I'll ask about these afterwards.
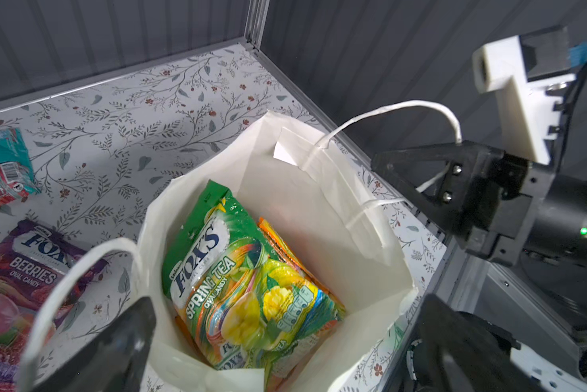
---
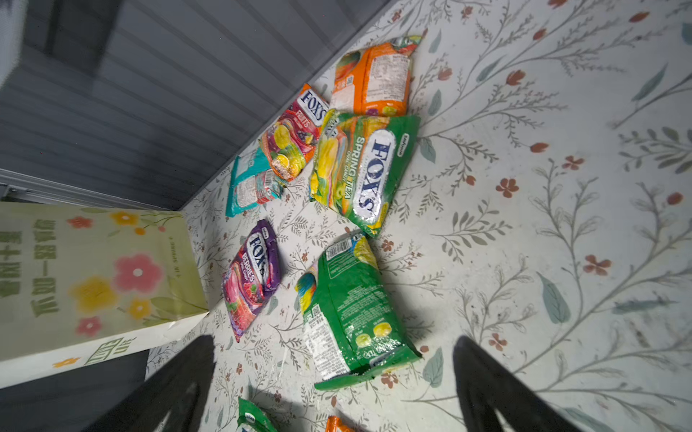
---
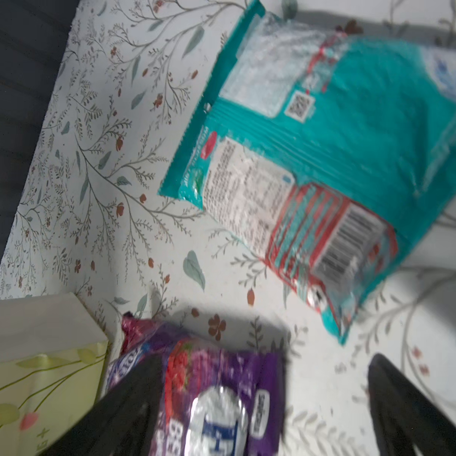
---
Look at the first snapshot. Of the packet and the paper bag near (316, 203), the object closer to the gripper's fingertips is the packet.
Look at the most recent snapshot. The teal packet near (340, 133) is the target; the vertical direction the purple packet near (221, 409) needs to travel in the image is up.
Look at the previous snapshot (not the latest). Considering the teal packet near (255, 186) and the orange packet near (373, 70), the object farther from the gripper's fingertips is the teal packet.
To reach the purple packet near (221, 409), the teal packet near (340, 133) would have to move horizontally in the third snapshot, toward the left.
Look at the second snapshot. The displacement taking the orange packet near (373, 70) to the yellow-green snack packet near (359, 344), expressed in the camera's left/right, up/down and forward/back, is 0.028 meters to the left, 0.295 meters down and 0.080 meters back.
